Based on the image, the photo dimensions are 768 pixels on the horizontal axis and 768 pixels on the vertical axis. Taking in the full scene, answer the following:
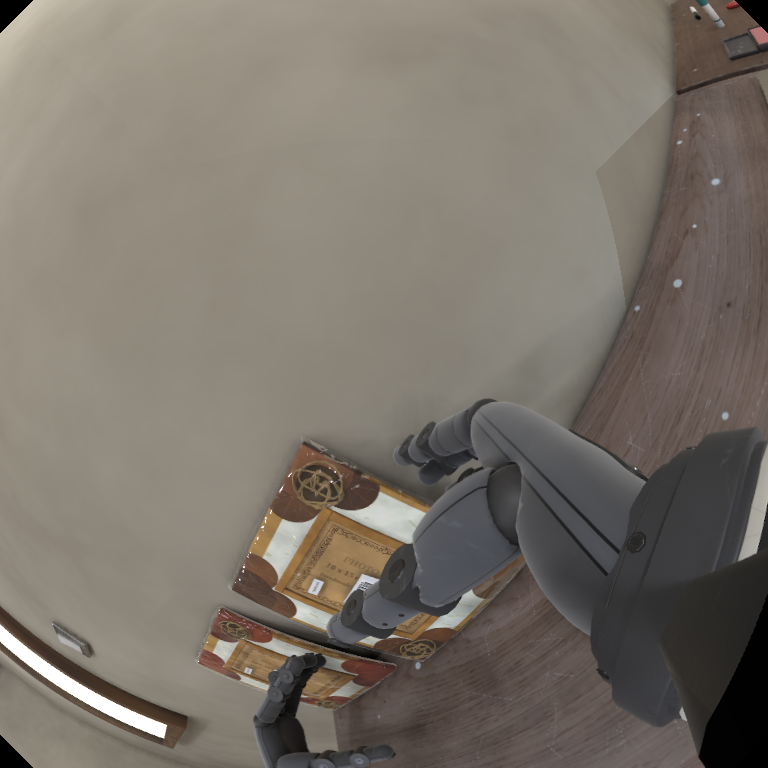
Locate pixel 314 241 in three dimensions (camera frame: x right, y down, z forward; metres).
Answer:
(-0.047, -0.097, 0.195)

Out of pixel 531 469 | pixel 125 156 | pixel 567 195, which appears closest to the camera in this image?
pixel 531 469

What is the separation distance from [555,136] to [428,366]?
10.18 inches

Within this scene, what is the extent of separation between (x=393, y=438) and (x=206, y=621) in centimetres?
33.8

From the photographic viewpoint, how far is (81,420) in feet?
0.611

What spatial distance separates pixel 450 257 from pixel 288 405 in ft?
0.528

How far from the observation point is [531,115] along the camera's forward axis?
0.191 metres

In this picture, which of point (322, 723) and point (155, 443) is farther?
point (322, 723)

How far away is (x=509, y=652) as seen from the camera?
0.191 metres

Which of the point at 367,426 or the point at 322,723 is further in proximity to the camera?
the point at 322,723

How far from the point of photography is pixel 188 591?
0.813 ft

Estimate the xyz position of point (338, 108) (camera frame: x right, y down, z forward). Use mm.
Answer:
(-34, -207, 169)

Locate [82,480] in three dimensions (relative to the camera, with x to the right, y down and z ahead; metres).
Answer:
(-0.299, 0.096, 0.197)

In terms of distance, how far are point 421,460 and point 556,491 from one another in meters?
0.125

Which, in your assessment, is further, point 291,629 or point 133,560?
point 291,629

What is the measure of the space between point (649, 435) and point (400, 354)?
219mm

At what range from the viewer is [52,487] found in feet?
0.622

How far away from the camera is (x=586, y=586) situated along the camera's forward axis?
0.142 feet

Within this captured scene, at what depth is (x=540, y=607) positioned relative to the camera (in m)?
0.199

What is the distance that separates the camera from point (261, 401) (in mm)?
216

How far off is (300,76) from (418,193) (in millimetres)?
143

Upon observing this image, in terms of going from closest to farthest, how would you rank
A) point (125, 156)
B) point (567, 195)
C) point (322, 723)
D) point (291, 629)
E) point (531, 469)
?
point (531, 469), point (125, 156), point (567, 195), point (291, 629), point (322, 723)

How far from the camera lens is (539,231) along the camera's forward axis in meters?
0.221
